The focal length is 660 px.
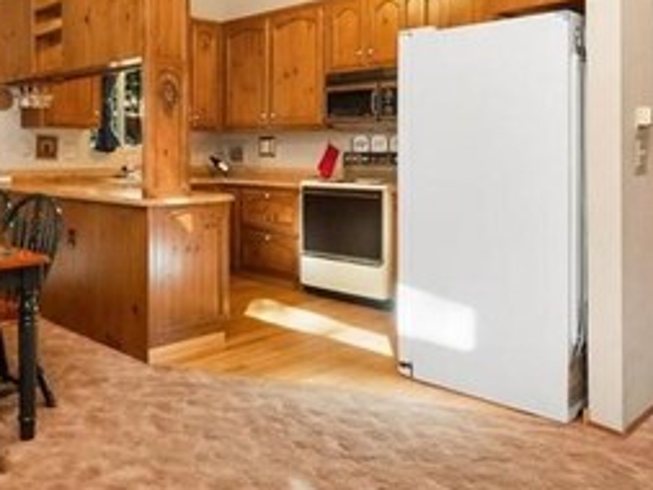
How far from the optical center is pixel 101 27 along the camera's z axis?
3.80 m

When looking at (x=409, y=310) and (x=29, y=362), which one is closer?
(x=29, y=362)

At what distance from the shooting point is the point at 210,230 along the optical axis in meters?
3.85

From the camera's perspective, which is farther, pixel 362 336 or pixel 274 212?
pixel 274 212

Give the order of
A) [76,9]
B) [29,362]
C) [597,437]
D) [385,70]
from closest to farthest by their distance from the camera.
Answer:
[29,362] → [597,437] → [76,9] → [385,70]

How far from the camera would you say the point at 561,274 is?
3.11 meters

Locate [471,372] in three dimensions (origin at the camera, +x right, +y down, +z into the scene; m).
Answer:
(0.61, 0.56, 3.42)

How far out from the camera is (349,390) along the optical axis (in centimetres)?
340

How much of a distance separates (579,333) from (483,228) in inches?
22.2

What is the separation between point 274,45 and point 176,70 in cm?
236

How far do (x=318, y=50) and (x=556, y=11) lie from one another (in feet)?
8.92

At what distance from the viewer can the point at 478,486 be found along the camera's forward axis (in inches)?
102

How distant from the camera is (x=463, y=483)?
2.59 m

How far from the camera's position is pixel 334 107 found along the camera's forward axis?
5504 millimetres

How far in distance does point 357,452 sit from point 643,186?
5.53ft

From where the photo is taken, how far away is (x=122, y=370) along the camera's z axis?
3.39 metres

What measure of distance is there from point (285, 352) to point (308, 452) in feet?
4.16

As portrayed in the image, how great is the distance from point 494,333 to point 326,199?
2.16 metres

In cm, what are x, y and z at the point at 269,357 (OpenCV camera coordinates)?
(-35, 61, 382)

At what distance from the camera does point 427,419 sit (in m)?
3.14

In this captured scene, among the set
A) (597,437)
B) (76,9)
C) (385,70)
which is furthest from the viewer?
(385,70)

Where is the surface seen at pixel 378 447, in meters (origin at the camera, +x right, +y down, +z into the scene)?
(0.16, 0.76, 2.81)

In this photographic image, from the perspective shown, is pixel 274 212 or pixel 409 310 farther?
pixel 274 212
